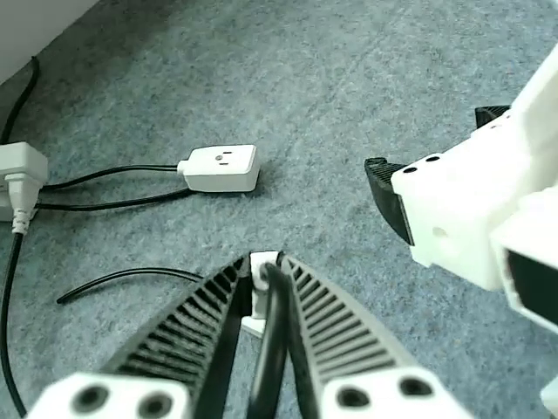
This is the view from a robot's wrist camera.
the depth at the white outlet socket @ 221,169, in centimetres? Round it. 27 centimetres
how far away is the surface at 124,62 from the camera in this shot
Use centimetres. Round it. 38 centimetres
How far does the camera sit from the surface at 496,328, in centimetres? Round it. 22 centimetres
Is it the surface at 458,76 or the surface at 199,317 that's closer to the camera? the surface at 199,317
